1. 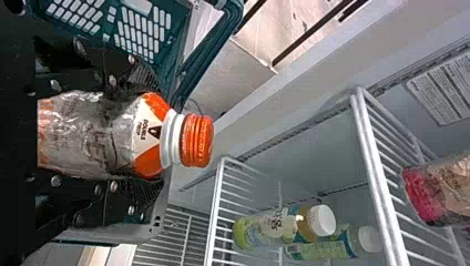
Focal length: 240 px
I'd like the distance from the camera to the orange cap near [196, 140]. ~16.7 cm
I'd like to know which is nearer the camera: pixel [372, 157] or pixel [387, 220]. pixel [387, 220]
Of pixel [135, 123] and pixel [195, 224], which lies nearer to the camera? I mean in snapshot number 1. pixel [135, 123]
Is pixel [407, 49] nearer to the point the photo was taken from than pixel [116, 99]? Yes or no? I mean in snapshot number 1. no
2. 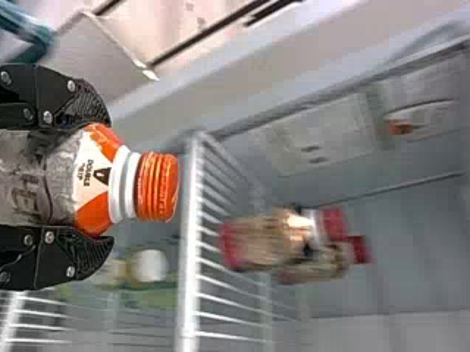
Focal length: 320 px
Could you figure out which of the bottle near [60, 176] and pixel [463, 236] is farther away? pixel [463, 236]
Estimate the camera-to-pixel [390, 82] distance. ~34.6 cm
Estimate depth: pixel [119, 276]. ~40.4 cm
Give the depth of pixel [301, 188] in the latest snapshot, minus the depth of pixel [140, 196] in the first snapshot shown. 40.7 cm
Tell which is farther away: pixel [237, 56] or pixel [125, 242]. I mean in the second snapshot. pixel [125, 242]
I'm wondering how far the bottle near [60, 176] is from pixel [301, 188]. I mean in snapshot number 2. ~46.1 cm
